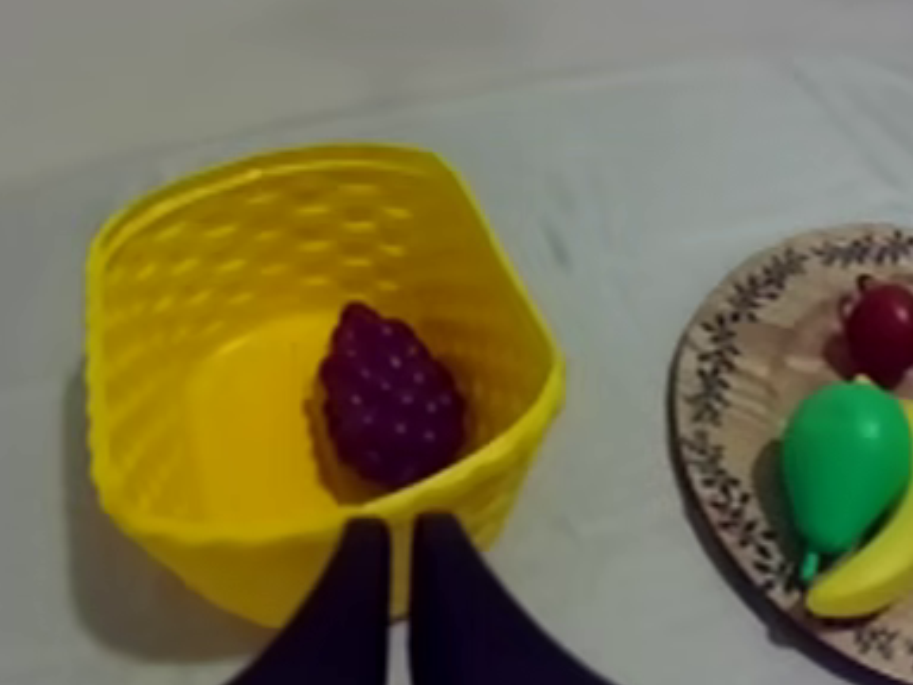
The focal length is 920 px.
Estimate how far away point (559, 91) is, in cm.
69.1
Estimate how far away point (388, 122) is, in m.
0.68
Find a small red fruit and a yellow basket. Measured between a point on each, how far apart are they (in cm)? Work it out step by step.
Small red fruit: at (885, 329), depth ≈ 44.2 cm
Yellow basket: at (139, 286), depth ≈ 47.4 cm
Gap in the image plane ≈ 40.0 cm
Depth gap = 47.4 - 44.2 = 3.2 cm
Straight-line distance = √(gap in the image plane² + depth gap²) = √(40.0² + 3.2²) = 40.1 cm
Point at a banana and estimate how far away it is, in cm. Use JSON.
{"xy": [897, 552], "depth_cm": 35.5}
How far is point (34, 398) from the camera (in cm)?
52.5
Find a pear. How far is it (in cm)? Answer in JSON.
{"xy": [840, 457], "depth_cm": 37.5}
